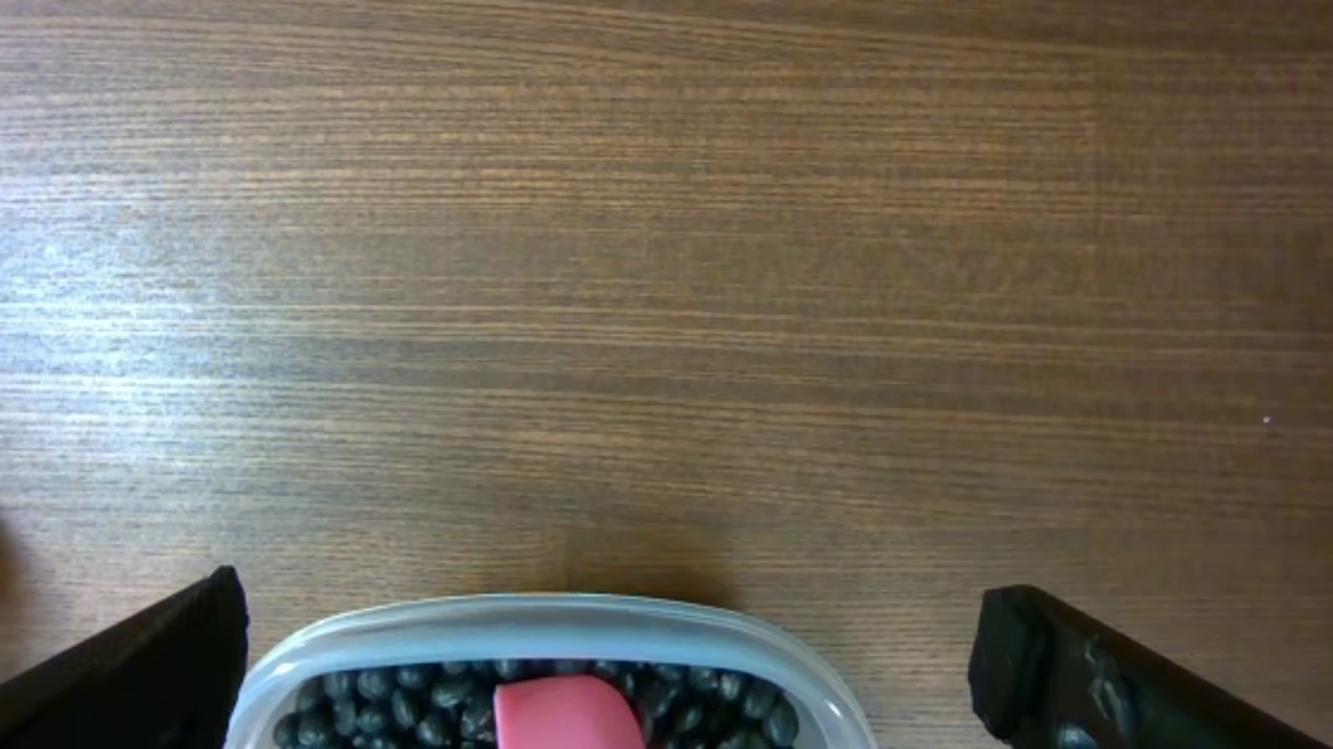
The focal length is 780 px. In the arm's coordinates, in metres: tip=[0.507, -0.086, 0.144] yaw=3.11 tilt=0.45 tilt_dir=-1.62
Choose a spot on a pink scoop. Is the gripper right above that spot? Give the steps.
Pink scoop: at (568, 728)
Going straight down, the gripper lands at: (619, 457)
Error right in the picture ≈ -0.012 m
Error up in the picture ≈ -0.058 m
Picture right, in the arm's axes = (cos(yaw), sin(yaw)) = (cos(3.11), sin(3.11)) = (-1.000, 0.032)
Picture up, in the arm's axes = (-sin(yaw), cos(yaw)) = (-0.032, -1.000)
Move = error right × picture right + error up × picture up = -0.012 × (-1.000, 0.032) + (-0.058) × (-0.032, -1.000) = (0.014, 0.058) m
Goal = tip + move = (0.507, -0.086) + (0.014, 0.058) = (0.521, -0.028) m
Distance to move = √(0.014² + 0.058²) = 0.060 m
Lined up (within 0.02 m)? 0.060 ≥ 0.02, so no
